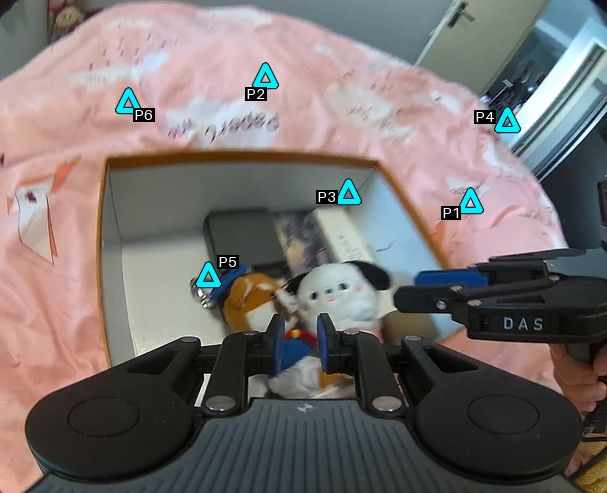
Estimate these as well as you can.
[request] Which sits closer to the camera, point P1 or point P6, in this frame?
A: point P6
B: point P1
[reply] A
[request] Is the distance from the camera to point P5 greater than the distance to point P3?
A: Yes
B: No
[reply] B
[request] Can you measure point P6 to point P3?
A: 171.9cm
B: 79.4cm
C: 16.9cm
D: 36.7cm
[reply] D
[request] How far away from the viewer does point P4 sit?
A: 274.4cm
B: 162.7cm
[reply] A
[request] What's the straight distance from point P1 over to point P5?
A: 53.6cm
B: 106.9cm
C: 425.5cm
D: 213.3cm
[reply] A
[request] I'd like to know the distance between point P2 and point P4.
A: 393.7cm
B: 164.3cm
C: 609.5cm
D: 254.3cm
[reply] A
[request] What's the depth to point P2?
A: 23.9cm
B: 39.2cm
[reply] B
